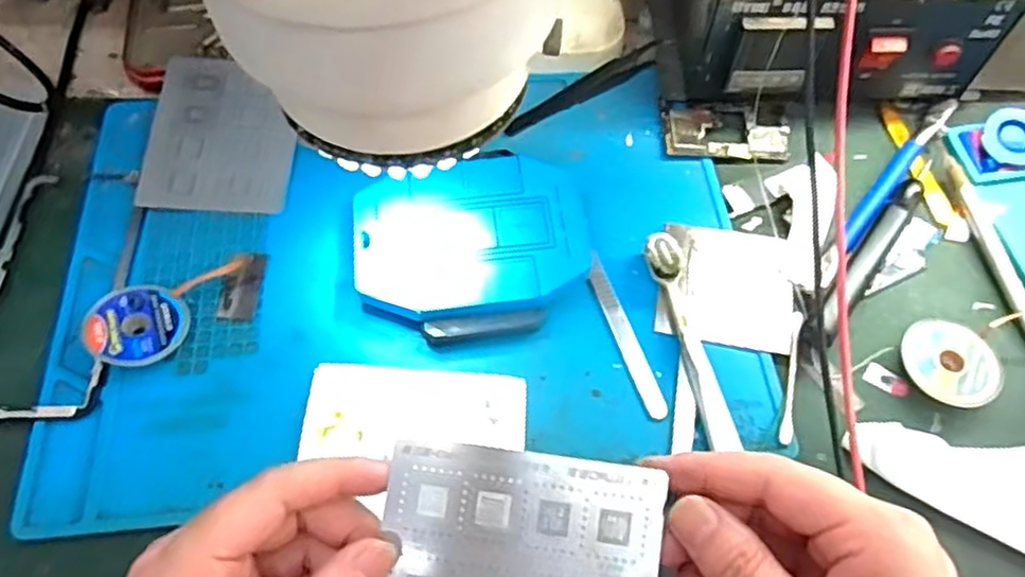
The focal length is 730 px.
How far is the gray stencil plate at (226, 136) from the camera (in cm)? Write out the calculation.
Edge pixels: (147, 140), (297, 140)
True span across the line of sight ≈ 8.7 cm
Span in pixels = 297 - 147 = 150 px
Distance from the camera = focal length · true span / span in pixels = 730 · 8.7 / 150 = 42.3 cm
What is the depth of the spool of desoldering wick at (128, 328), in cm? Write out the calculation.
Edge pixels: (81, 327), (189, 327)
True span across the line of sight ≈ 5.3 cm
Span in pixels = 189 - 81 = 108 px
Distance from the camera = focal length · true span / span in pixels = 730 · 5.3 / 108 = 35.8 cm
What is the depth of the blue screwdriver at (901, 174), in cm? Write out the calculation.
Edge pixels: (953, 100), (846, 248)
True span across the line of sight ≈ 10.2 cm
Span in pixels = √((953 - 846)² + (248 - 100)²) = 183 px
Distance from the camera = focal length · true span / span in pixels = 730 · 10.2 / 183 = 40.7 cm
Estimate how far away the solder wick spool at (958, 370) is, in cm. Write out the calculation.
Edge pixels: (902, 365), (1001, 365)
True span across the line of sight ≈ 4.8 cm
Span in pixels = 1001 - 902 = 99 px
Distance from the camera = focal length · true span / span in pixels = 730 · 4.8 / 99 = 35.4 cm
